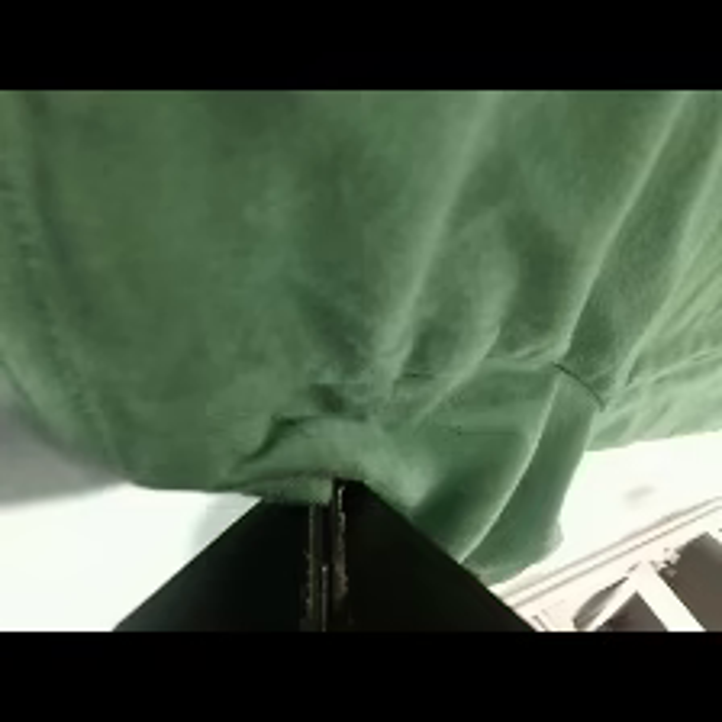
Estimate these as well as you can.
the surface at (37, 607) z-depth (cm): 15
